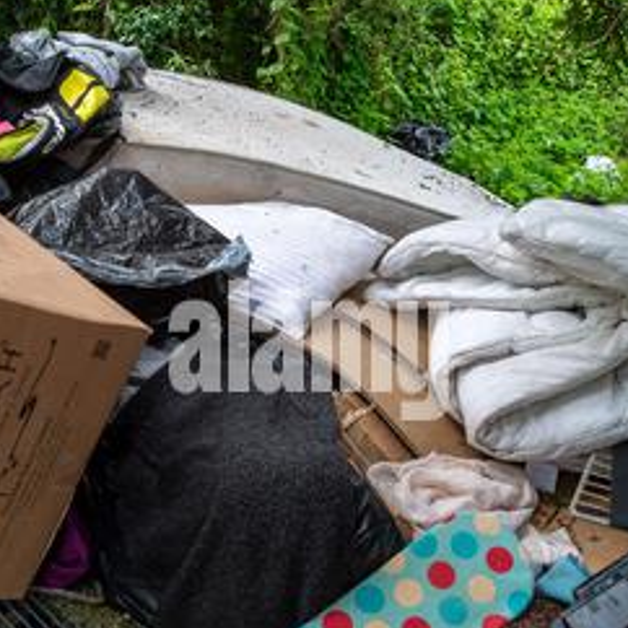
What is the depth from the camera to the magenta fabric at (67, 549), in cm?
166.4
